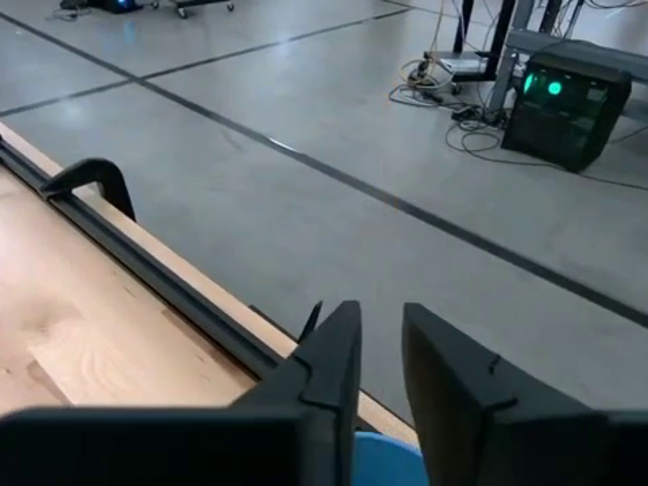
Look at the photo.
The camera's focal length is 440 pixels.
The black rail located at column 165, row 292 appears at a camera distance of 0.37 m.
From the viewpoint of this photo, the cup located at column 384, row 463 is 0.17 m away.
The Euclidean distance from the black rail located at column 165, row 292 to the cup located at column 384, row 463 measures 0.26 m.
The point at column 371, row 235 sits 1.85 m from the camera.
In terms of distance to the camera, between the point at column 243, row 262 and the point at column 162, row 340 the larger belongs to the point at column 243, row 262.
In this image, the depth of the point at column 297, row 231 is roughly 1.85 m.
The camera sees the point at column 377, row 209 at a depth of 2.00 m.
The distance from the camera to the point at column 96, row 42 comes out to 3.54 m.
